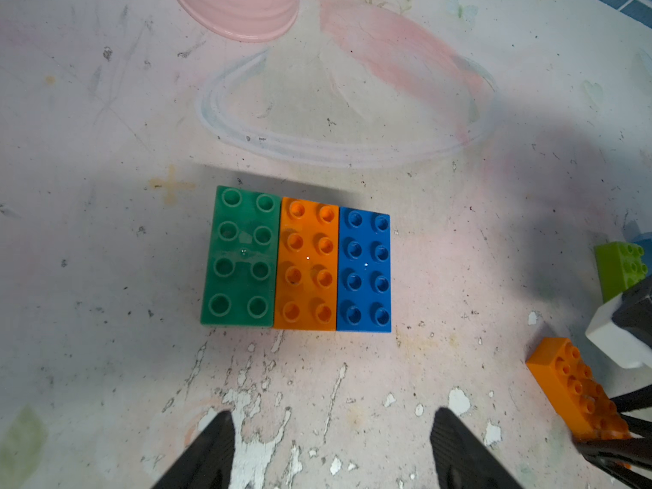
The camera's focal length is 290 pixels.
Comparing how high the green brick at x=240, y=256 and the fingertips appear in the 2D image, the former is higher.
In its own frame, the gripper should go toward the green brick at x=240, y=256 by 5 cm to the left and 2 cm up.
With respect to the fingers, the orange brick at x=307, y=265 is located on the left.
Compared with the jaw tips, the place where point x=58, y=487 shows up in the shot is lower.
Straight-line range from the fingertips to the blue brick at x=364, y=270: 8 cm.
